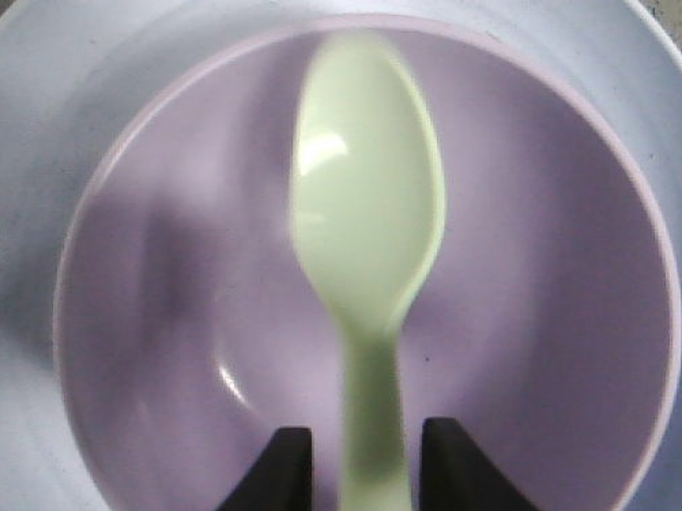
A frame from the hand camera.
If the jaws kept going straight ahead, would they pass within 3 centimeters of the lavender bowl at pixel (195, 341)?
no
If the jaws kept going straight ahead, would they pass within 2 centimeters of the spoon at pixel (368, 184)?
no
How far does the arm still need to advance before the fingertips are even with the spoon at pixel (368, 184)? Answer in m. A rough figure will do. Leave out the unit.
0.05
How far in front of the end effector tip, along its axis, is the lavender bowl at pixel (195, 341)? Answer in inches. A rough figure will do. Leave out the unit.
3
